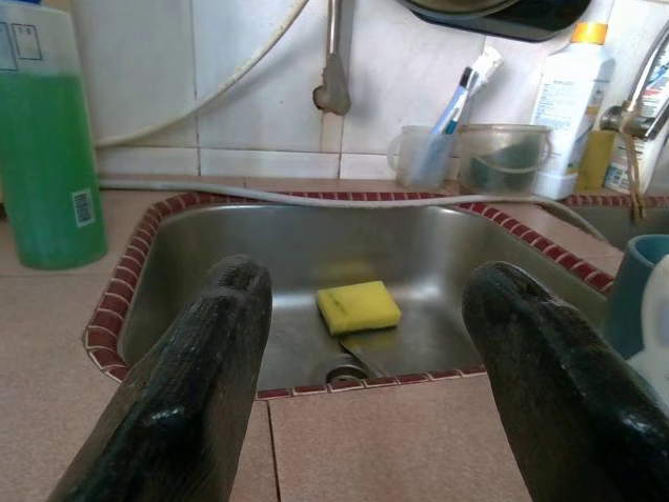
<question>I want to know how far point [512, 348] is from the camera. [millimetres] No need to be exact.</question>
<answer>80 millimetres</answer>
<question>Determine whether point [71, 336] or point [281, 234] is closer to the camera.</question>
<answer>point [71, 336]</answer>
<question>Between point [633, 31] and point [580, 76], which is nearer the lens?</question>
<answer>point [580, 76]</answer>
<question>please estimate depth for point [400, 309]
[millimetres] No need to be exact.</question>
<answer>580 millimetres</answer>
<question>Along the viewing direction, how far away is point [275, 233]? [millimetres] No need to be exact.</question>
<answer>523 millimetres</answer>
